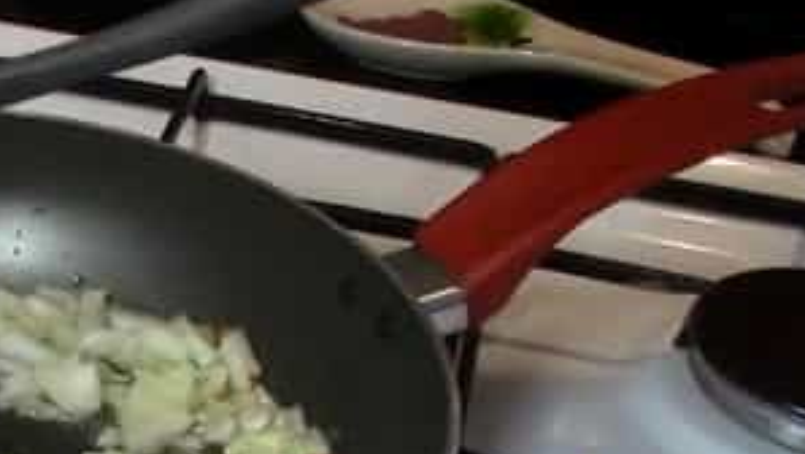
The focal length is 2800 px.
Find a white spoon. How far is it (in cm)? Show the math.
Pixel: (490, 58)
Edge pixels: (306, 9), (792, 139)
Apparent span = sqrt((792 - 306)^2 + (139 - 9)^2) = 503 px
Physical span ≈ 17.6 cm
Depth = focal length * physical span / apparent span = 2800 * 17.6 / 503 = 98.0 cm
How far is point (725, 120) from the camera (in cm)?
79.2
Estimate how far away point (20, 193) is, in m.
0.862
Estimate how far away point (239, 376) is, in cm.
81.9
